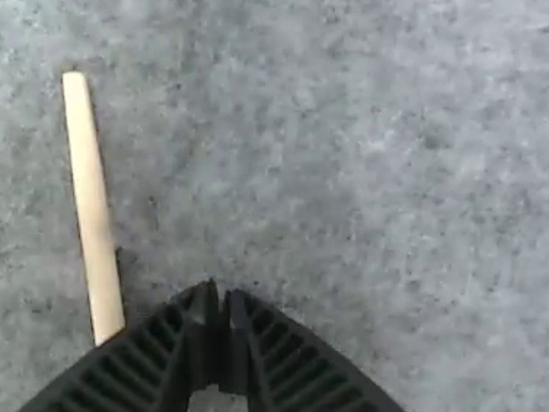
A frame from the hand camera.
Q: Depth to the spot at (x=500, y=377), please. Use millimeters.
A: roughly 113 mm
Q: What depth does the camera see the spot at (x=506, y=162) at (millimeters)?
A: roughly 116 mm
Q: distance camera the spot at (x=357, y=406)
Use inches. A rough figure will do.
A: roughly 4 in
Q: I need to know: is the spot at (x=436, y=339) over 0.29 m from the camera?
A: no
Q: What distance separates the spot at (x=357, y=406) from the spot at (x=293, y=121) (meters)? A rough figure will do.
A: roughly 0.05 m
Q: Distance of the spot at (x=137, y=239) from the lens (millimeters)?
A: roughly 128 mm
